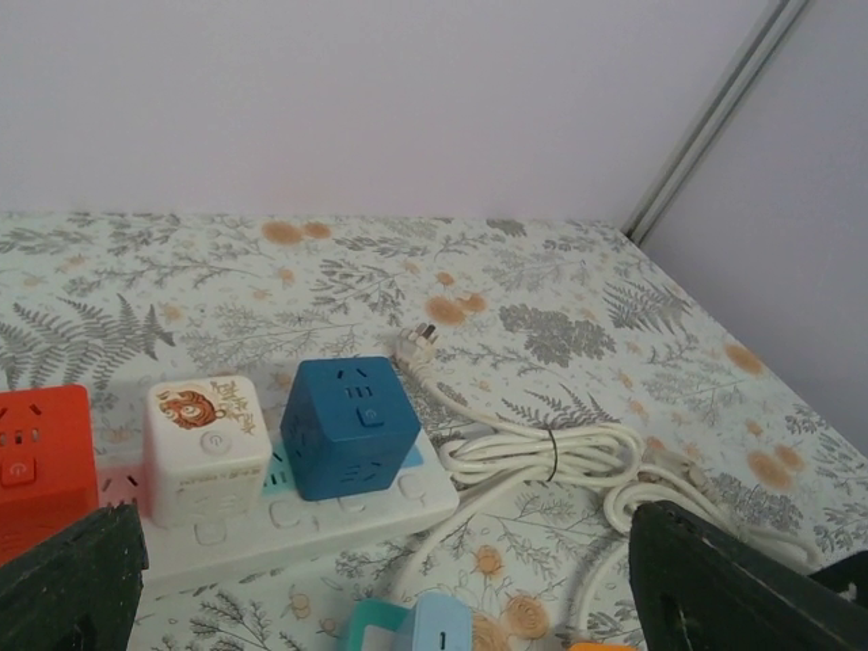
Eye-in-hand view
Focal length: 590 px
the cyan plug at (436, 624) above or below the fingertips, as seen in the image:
below
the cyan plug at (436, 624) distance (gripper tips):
20 cm
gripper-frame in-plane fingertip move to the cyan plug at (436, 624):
right: 3 cm; down: 17 cm
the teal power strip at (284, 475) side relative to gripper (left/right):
left
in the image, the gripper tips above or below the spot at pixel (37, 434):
below
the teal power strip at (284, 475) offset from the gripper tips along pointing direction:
21 cm
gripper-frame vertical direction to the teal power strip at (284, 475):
down
